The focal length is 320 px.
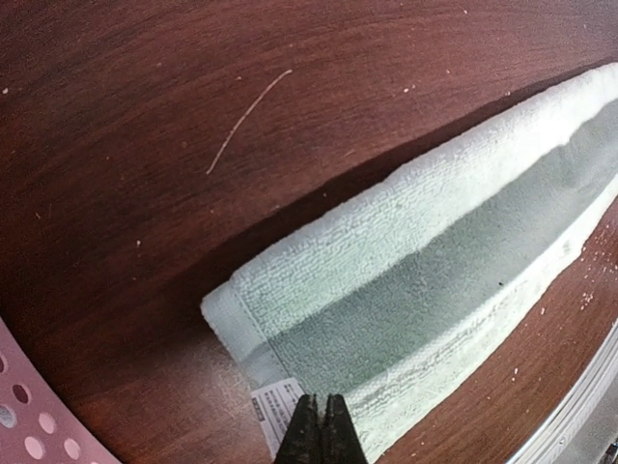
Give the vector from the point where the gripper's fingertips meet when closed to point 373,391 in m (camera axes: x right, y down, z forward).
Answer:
(0.025, 0.018, 0.048)

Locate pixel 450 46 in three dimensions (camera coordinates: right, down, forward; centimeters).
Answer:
(7.4, -10.9, 14.9)

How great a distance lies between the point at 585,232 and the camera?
0.214 metres

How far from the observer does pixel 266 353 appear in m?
0.123

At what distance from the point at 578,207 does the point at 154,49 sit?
0.950 ft

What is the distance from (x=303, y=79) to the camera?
4.90 inches

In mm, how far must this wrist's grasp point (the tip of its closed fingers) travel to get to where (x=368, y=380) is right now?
53

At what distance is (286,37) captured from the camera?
0.391 feet

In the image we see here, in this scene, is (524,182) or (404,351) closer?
(404,351)

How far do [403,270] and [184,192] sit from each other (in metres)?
0.101

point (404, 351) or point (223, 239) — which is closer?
point (223, 239)

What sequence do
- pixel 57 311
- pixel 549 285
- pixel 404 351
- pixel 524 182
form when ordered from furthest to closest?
pixel 549 285 → pixel 524 182 → pixel 404 351 → pixel 57 311

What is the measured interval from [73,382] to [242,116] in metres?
0.133

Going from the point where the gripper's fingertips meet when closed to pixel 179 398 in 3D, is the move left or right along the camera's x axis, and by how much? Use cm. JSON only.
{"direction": "left", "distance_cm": 6.1}

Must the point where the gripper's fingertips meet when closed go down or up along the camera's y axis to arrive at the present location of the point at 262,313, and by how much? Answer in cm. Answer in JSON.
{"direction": "up", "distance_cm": 2.5}

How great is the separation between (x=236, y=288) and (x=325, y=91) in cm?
8.9

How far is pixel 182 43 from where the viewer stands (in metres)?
0.105

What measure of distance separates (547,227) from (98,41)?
0.890 feet

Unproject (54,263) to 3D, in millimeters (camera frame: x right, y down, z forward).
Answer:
(-102, 8, 98)

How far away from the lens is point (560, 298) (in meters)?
0.217

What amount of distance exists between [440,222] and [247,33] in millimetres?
125

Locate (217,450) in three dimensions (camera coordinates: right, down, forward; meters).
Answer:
(-0.048, 0.101, 0.130)

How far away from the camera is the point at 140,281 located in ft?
0.366

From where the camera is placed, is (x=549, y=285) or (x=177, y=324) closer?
(x=177, y=324)

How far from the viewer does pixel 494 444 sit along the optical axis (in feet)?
0.703

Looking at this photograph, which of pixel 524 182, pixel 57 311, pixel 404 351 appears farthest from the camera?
pixel 524 182

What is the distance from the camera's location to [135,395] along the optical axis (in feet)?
0.374
